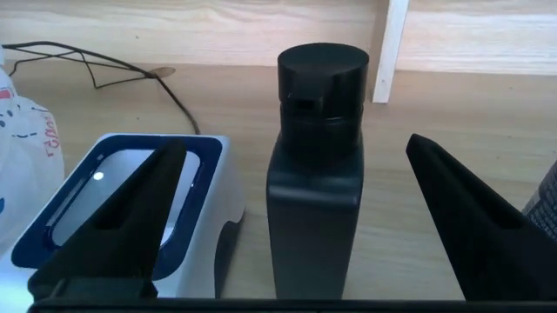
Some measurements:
Point (16, 254) is how far from the camera? Use centimetres. Leave out the unit. 13.2
Estimate the distance between the camera and point (481, 209). Use centimetres. Leave out the unit. 8.2
Depth-wise, which is further back, the bottle at (315, 204) or point (146, 20)? point (146, 20)
